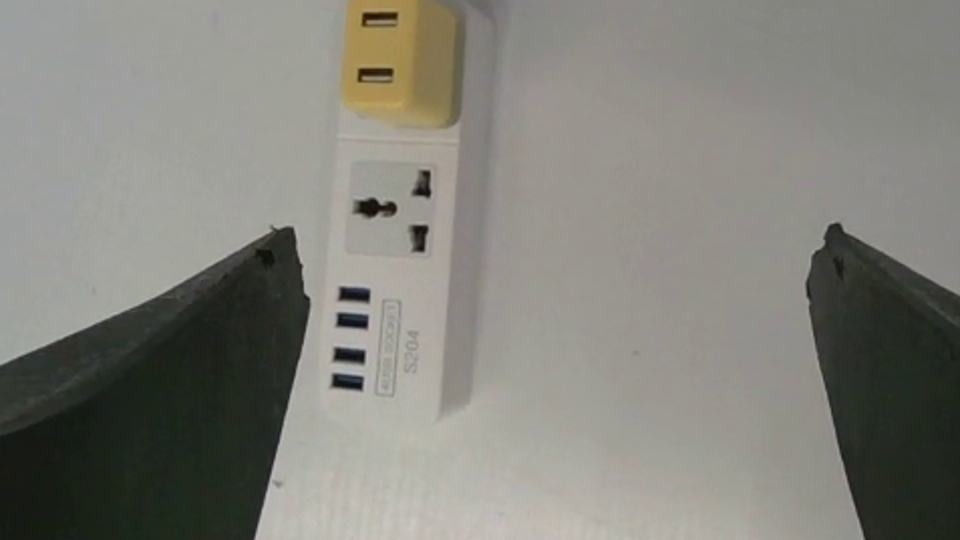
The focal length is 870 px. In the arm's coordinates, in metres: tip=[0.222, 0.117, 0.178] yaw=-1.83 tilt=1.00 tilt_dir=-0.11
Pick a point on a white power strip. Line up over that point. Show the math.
White power strip: at (397, 303)
Where the gripper would land: (669, 236)
Error right in the image ≈ -0.093 m
Error up in the image ≈ -0.023 m
Image right, in the arm's axes = (cos(yaw), sin(yaw)) = (cos(-1.83), sin(-1.83)) = (-0.256, -0.967)
Image up, in the arm's axes = (-sin(yaw), cos(yaw)) = (0.967, -0.256)
Move = error right × image right + error up × image up = -0.093 × (-0.256, -0.967) + (-0.023) × (0.967, -0.256) = (0.002, 0.096) m
Goal = tip + move = (0.222, 0.117) + (0.002, 0.096) = (0.224, 0.213) m
Length of the move = √(0.002² + 0.096²) = 0.096 m
Lined up before moving (within 0.02 m)? 0.096 ≥ 0.02, so no
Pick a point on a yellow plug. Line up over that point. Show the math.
Yellow plug: at (401, 25)
Where the gripper would land: (669, 236)
Error right in the image ≈ -0.075 m
Error up in the image ≈ 0.067 m
Image right, in the arm's axes = (cos(yaw), sin(yaw)) = (cos(-1.83), sin(-1.83)) = (-0.256, -0.967)
Image up, in the arm's axes = (-sin(yaw), cos(yaw)) = (0.967, -0.256)
Move = error right × image right + error up × image up = -0.075 × (-0.256, -0.967) + 0.067 × (0.967, -0.256) = (0.084, 0.055) m
Goal = tip + move = (0.222, 0.117) + (0.084, 0.055) = (0.306, 0.172) m
Length of the move = √(0.084² + 0.055²) = 0.100 m
Lined up before moving (within 0.02 m)? 0.100 ≥ 0.02, so no
